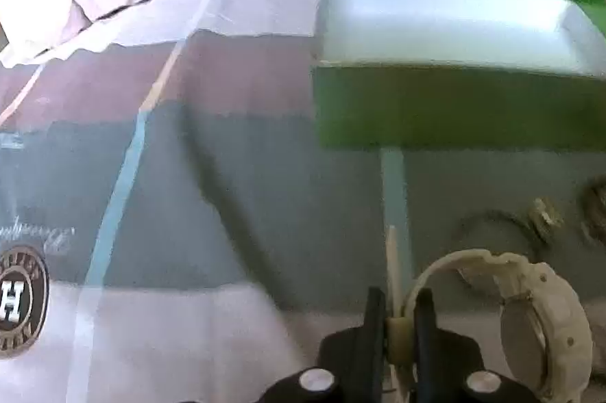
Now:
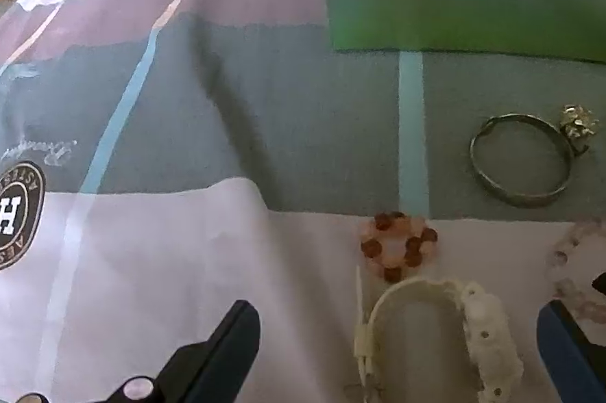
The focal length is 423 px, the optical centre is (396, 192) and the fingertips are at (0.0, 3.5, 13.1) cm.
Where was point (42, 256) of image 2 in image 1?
[54, 346]
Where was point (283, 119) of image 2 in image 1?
[276, 218]
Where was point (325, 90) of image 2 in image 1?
[314, 189]
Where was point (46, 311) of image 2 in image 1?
[65, 399]
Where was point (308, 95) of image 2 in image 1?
[299, 194]
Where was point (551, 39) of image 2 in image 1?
[523, 129]
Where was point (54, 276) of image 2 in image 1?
[69, 366]
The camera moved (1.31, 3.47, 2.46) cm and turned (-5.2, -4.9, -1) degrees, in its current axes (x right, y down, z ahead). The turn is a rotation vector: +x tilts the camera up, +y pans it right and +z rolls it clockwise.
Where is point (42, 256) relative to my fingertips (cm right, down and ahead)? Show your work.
In image 1: (54, 346)
Lens distortion: noticeable, but triangulation still works here
Without the rotation = (54, 346) rotated by (5.2, 4.9, 1) degrees = (116, 291)
Shift in x = 116 - 42 = 74 px
Pixels from centre = 116 - 396 = -280 px
Depth = (focal length × move right - pixels from centre × move ahead) / shift = (423 × 1.31 - (-280) × 2.46) / 74 = (554.13 - (-688.8)) / 74 = 1242.93 / 74 = 16.8 cm
Right of the camera ≈ -19.4 cm
Down from the camera ≈ 3.5 cm
From the fingertips = (right, down, depth) - fingertips = (-19.4, 3.5, 16.8) - (0.0, 3.5, 13.1) = (-19.4, 0.0, 3.7) cm
Would closing now pinch that exact spot? no
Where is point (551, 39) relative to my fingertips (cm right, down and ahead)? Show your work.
In image 1: (523, 129)
Lens distortion: too large to triangulate
Estimated depth ≈ 25.4 cm
Right of the camera ≈ 10.3 cm
Down from the camera ≈ -10.2 cm
From the fingertips = (right, down, depth) - fingertips = (10.3, -10.2, 25.4) - (0.0, 3.5, 13.1) = (10.3, -13.7, 12.3) cm
Would closing now pinch that exact spot? no
